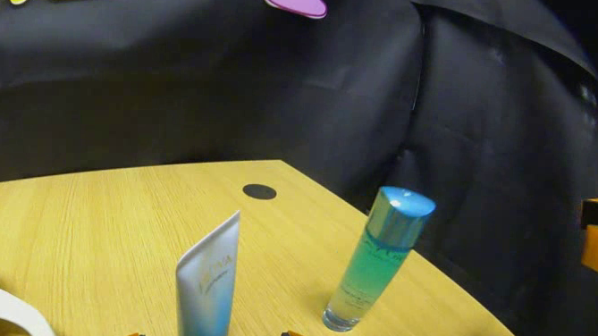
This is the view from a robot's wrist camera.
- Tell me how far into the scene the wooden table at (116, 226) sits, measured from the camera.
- 240 millimeters
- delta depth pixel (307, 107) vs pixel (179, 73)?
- 168 millimeters
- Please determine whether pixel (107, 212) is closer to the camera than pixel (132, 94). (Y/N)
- Y
